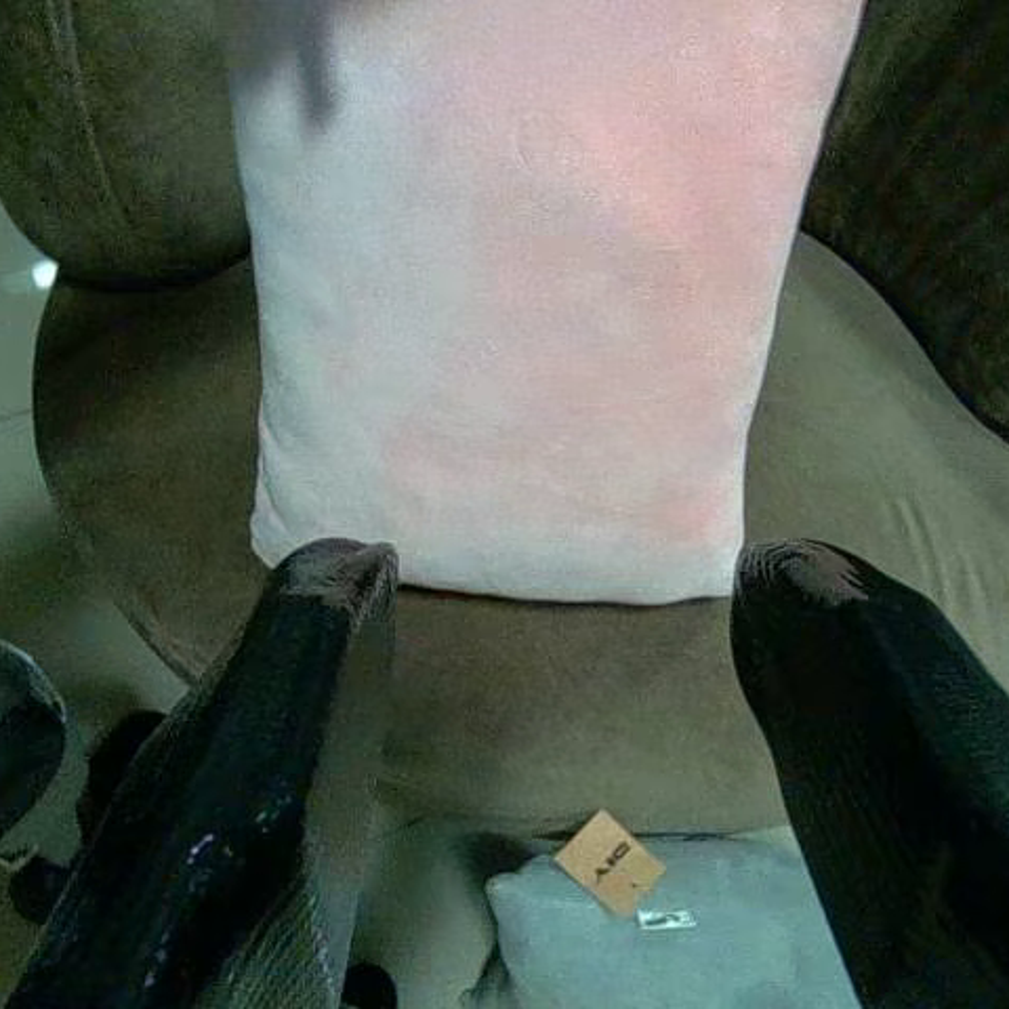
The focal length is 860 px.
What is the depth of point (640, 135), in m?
0.29
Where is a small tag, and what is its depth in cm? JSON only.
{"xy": [612, 858], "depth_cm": 44.6}
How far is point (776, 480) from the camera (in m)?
0.52
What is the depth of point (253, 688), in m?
0.07
